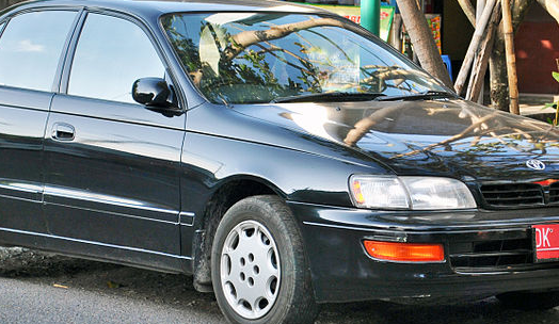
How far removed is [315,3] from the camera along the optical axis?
45.7 ft

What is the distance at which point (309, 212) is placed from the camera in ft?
18.0

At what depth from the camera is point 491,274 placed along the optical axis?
17.6 feet

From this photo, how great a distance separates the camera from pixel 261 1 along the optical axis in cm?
716

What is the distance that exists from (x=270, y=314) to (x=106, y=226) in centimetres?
120

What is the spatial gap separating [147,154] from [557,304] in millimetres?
2148

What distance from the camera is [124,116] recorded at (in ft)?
20.9

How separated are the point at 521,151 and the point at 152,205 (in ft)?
5.76

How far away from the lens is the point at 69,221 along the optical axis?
663 centimetres

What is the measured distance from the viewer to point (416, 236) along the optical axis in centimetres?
524

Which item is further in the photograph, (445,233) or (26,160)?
(26,160)

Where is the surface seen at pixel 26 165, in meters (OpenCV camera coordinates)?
(-1.34, 0.02, 6.84)

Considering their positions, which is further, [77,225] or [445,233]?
[77,225]

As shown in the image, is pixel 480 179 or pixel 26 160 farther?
pixel 26 160

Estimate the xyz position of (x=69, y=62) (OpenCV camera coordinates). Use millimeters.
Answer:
(-1104, -525, 6825)

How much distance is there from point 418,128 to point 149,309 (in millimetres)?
1661

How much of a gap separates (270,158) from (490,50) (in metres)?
4.68

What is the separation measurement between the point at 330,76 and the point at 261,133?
0.89 m

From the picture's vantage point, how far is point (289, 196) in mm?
5570

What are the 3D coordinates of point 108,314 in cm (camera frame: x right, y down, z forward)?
(-83, 74, 630)

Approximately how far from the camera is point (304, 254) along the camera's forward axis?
553 cm
